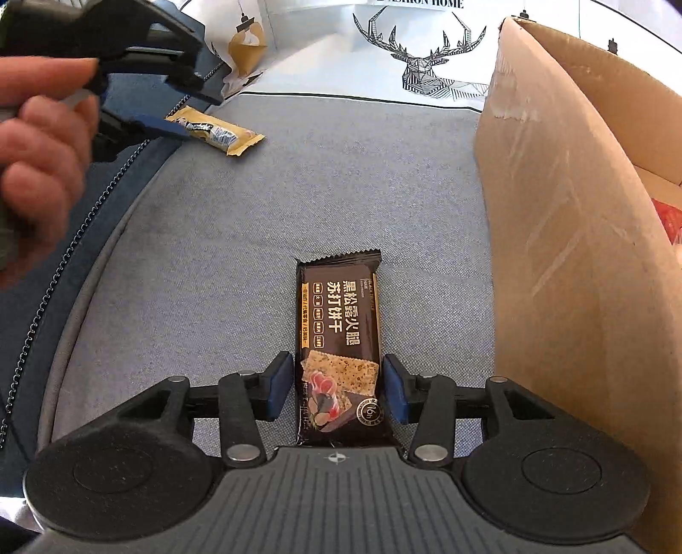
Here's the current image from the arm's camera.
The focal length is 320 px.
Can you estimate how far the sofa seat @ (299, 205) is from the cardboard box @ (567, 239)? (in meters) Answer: Approximately 0.179 m
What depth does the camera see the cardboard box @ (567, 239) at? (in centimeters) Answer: Approximately 9.5 cm
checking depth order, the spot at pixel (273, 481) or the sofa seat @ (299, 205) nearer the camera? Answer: The spot at pixel (273, 481)
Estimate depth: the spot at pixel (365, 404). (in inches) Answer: Approximately 4.9 in
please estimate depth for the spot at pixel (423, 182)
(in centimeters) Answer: Approximately 23.1 cm
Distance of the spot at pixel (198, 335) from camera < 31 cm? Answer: Yes
